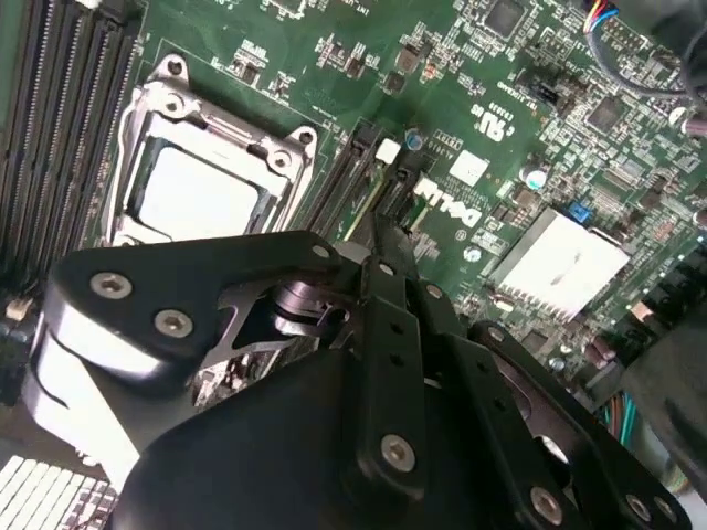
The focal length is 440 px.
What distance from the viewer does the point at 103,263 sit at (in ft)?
0.26

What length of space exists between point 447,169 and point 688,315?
0.13 metres

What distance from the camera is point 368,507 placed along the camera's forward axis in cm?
6.1

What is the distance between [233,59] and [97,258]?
116mm

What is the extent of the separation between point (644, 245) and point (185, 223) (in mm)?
213

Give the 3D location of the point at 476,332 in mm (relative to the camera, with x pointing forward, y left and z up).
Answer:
(124, -35, -20)

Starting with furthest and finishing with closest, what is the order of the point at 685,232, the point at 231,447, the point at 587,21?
the point at 685,232, the point at 587,21, the point at 231,447

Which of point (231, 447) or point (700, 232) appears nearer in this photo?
point (231, 447)

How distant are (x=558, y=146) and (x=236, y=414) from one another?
171 millimetres

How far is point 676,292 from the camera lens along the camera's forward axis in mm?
209

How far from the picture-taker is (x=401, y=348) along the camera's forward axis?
0.294 ft

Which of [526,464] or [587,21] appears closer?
[526,464]

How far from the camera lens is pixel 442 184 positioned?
19.1cm

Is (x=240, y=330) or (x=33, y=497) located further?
(x=33, y=497)

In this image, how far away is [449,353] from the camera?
100 mm

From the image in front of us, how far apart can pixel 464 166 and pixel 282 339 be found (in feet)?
0.39

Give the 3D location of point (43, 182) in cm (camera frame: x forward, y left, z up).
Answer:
(19.0, 13.5, 3.5)

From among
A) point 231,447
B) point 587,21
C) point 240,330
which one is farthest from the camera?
point 587,21

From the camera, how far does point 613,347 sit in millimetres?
230

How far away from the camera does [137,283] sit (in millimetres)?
78

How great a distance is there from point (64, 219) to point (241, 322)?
0.484 feet

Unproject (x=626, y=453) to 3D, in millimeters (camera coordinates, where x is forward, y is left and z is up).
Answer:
(95, -61, -42)

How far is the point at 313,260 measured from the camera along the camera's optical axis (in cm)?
11.6
